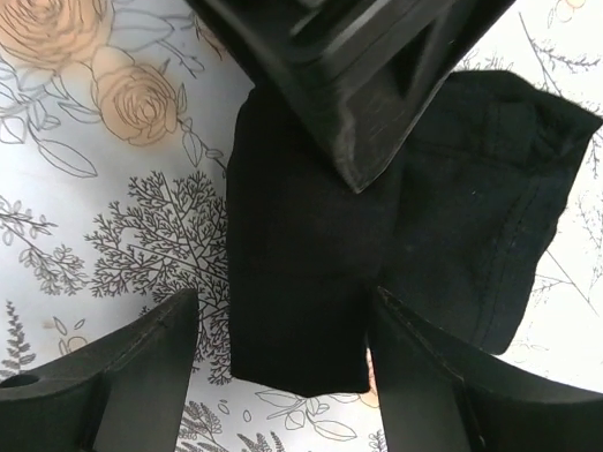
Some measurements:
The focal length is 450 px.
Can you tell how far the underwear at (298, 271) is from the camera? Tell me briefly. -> I'd estimate 5.4 inches.
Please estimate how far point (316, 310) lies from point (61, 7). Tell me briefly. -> Just about 5.0 inches.
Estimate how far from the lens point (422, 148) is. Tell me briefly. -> Roughly 6.3 inches.
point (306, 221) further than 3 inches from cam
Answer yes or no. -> yes
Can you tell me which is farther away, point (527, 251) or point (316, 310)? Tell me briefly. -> Point (527, 251) is more distant.
